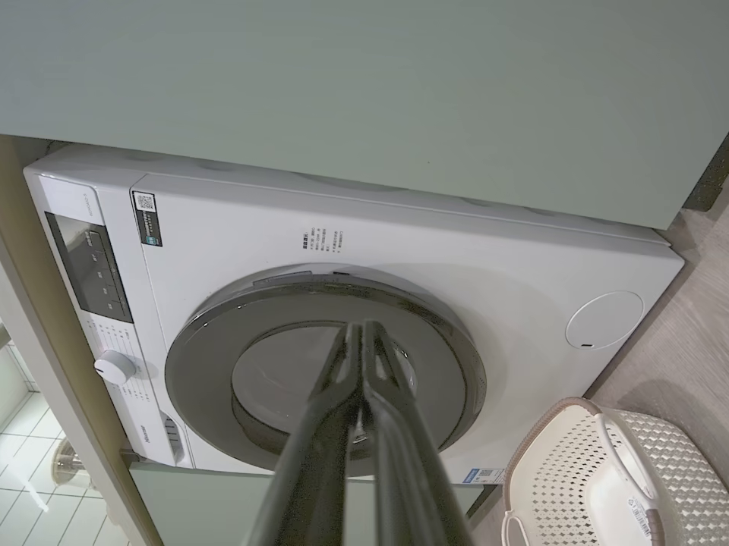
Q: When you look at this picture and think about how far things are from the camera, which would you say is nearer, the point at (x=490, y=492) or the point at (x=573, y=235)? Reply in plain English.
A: Of the point at (x=490, y=492) and the point at (x=573, y=235), nearest the camera position is the point at (x=573, y=235).
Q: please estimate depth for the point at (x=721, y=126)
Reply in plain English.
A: The point at (x=721, y=126) sits 0.39 meters from the camera.
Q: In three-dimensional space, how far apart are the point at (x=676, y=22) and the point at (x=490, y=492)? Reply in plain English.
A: Straight-line distance, the point at (x=676, y=22) to the point at (x=490, y=492): 0.96 meters.
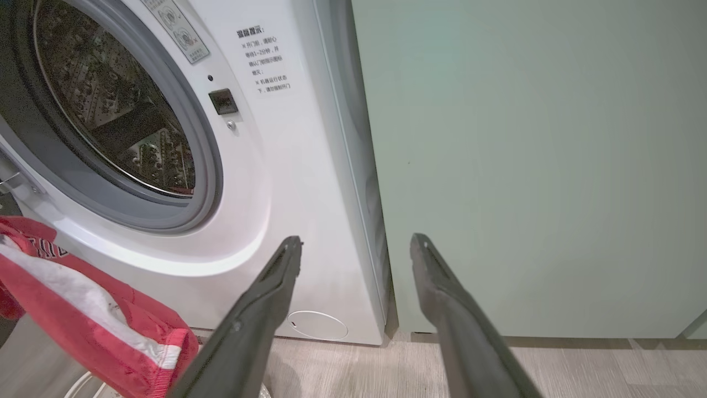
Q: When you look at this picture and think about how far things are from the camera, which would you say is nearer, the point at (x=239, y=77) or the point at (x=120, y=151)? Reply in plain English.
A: Of the point at (x=239, y=77) and the point at (x=120, y=151), nearest the camera position is the point at (x=239, y=77).
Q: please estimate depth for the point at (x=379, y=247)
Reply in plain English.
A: The point at (x=379, y=247) sits 0.36 meters from the camera.
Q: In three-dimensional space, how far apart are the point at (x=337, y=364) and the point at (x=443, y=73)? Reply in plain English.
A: Straight-line distance, the point at (x=337, y=364) to the point at (x=443, y=73): 0.52 meters.
